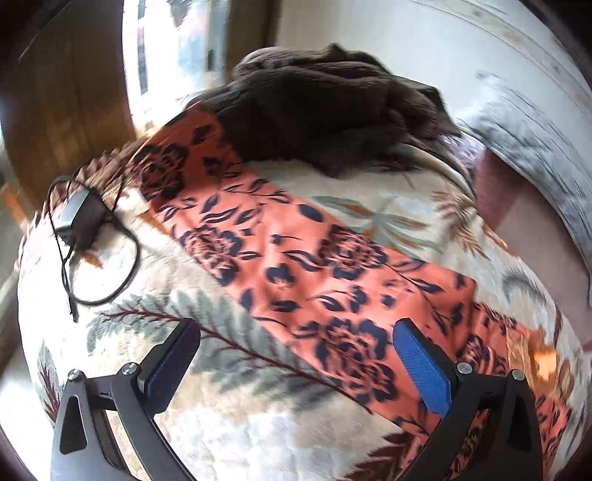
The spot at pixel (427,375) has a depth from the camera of 70mm.
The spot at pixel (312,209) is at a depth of 237mm.
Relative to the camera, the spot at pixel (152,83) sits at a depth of 437mm.
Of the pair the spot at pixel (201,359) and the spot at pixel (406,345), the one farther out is the spot at pixel (201,359).
